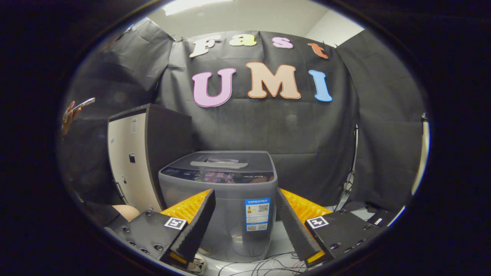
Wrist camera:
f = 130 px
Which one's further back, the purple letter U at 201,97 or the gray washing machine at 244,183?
The purple letter U lies farther out.

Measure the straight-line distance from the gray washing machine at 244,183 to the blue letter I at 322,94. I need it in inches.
Approximately 32.8 in.

